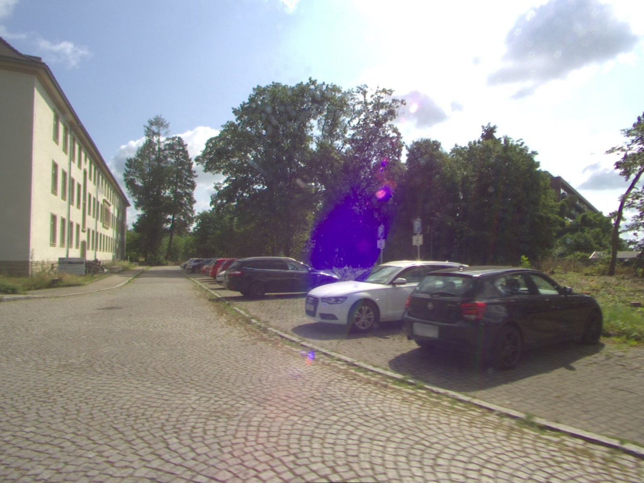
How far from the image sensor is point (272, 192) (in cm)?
5094

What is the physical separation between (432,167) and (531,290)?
173ft

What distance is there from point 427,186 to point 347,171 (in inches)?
685

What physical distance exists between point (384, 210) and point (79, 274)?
41.3 meters

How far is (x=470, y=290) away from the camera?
608 centimetres

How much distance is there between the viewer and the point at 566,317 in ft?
20.9

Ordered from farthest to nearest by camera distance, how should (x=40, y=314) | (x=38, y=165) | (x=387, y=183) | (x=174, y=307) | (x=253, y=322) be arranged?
(x=387, y=183)
(x=38, y=165)
(x=174, y=307)
(x=40, y=314)
(x=253, y=322)

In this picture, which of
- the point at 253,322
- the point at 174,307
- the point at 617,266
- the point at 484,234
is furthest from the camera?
the point at 484,234

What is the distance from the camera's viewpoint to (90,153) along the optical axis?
41630 millimetres

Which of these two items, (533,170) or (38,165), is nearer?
(38,165)

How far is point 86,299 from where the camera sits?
1417 centimetres

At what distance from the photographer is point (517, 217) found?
4481 centimetres

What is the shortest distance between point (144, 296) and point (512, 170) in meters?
42.7

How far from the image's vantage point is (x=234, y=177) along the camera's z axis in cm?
4879

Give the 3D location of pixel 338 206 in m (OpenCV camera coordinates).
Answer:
(1.82, -3.71, 43.14)

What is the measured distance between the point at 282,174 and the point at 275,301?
4261 centimetres

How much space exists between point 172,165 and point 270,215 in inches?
1493

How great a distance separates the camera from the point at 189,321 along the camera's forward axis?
9.53 m

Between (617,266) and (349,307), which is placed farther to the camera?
(617,266)

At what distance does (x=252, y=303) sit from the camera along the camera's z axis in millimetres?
13671

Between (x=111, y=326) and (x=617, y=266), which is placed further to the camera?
(x=617, y=266)

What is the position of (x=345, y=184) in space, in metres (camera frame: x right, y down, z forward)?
(2.79, -6.31, 45.88)

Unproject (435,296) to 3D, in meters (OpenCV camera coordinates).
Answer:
(1.74, 0.81, 5.93)
